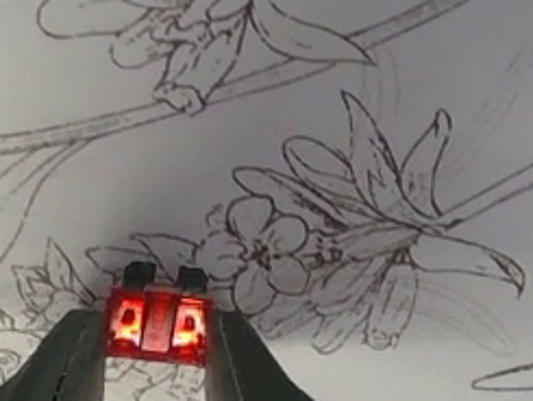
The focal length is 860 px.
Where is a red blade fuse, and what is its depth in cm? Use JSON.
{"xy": [159, 323], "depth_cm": 14.5}
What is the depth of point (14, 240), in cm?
14.4
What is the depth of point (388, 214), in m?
0.141
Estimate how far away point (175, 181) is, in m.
0.139
